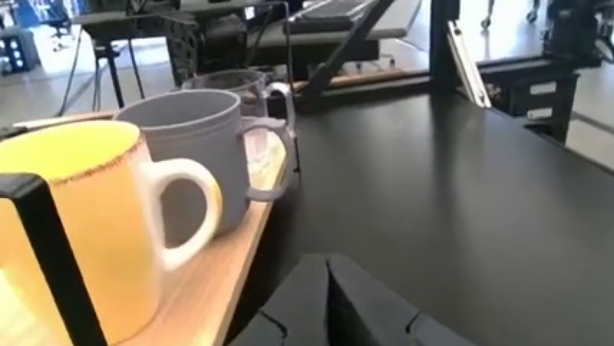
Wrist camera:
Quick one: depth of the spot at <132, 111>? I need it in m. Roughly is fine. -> roughly 0.33 metres
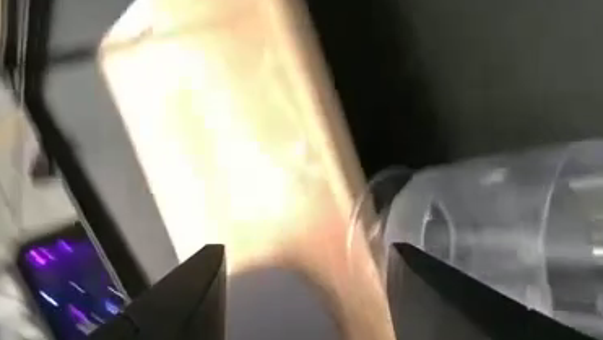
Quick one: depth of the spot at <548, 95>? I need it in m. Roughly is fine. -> roughly 0.20 metres
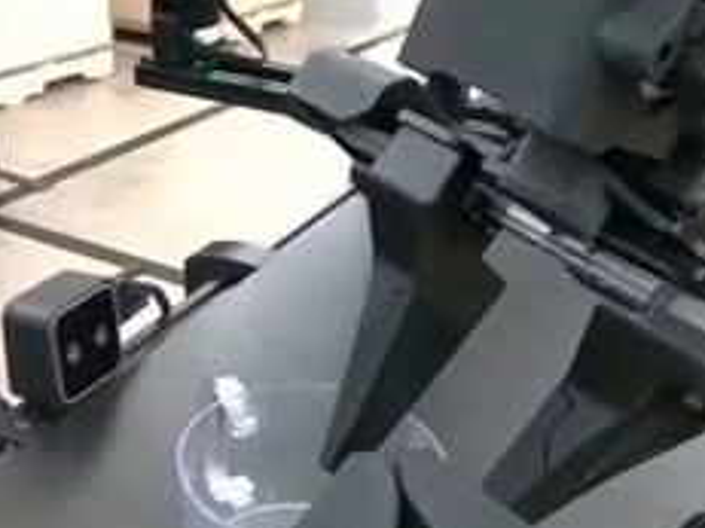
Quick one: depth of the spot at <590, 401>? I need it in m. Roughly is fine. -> roughly 0.23 metres
